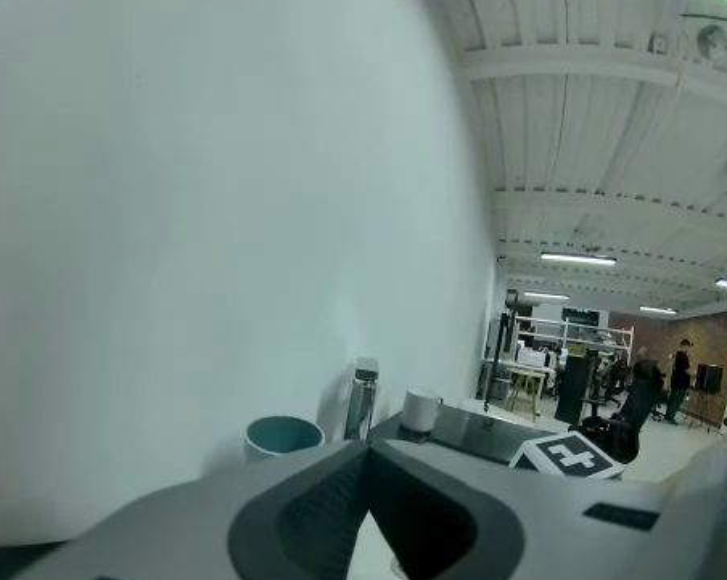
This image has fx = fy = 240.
the point at <288, 298> camera range: 33.3 cm
range the point at <343, 217> to the point at <288, 298>: 18.0 cm
nearer the camera, the point at <343, 217> or the point at <262, 296>: the point at <262, 296>
depth of the point at <393, 267>: 61.3 cm
the point at <544, 256> or the point at <472, 444> farther away: the point at <544, 256>
